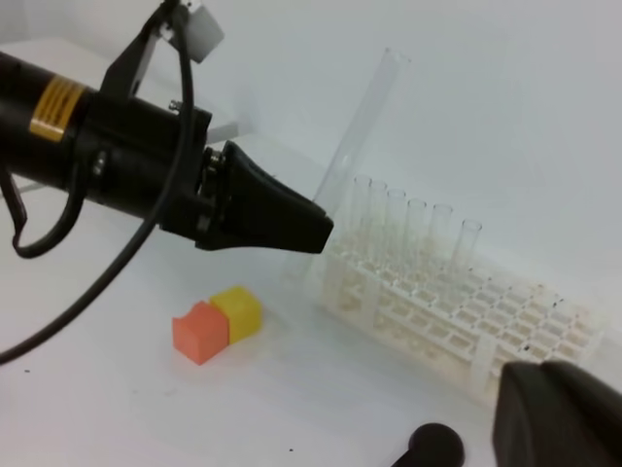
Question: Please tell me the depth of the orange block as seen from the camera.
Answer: 52.1 centimetres

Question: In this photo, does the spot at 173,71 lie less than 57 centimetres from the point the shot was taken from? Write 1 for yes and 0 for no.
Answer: 0

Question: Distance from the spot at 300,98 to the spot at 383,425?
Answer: 54.7 centimetres

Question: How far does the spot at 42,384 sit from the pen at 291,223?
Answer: I can't find the pen in this picture.

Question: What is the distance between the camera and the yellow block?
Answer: 55.2 centimetres

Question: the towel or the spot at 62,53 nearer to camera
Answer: No towel in view, so I can't say.

